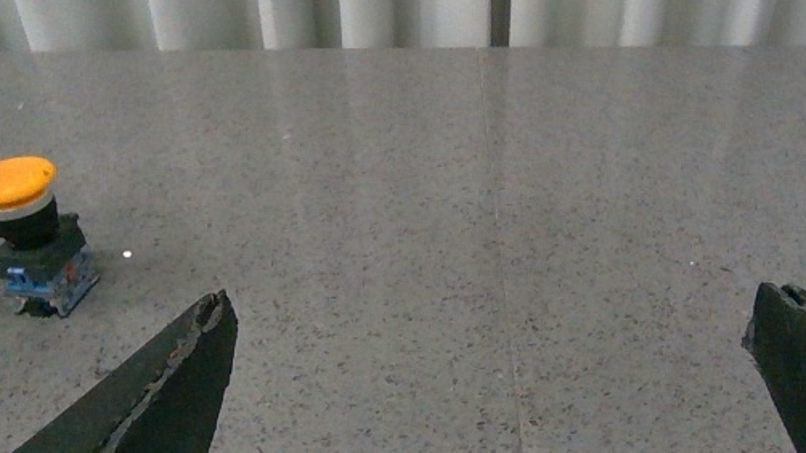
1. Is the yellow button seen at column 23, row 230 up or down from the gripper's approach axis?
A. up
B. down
B
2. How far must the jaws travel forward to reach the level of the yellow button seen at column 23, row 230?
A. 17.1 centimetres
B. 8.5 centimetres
A
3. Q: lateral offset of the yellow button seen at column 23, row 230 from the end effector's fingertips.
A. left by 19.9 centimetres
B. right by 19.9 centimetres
A
